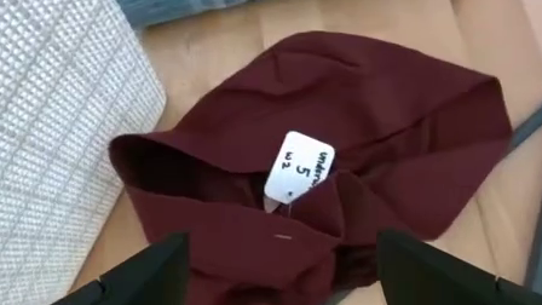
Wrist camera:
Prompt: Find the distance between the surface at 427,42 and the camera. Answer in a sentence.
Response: From the viewpoint of this photo, the surface at 427,42 is 300 mm away.

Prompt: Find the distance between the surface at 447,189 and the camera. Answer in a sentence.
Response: From the viewpoint of this photo, the surface at 447,189 is 245 mm away.

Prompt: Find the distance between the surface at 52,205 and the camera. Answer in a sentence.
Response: From the viewpoint of this photo, the surface at 52,205 is 210 mm away.

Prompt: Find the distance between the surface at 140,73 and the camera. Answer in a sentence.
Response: From the viewpoint of this photo, the surface at 140,73 is 246 mm away.

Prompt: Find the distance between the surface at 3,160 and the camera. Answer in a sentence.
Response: From the viewpoint of this photo, the surface at 3,160 is 164 mm away.

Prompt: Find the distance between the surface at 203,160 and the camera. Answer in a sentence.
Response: From the viewpoint of this photo, the surface at 203,160 is 247 mm away.

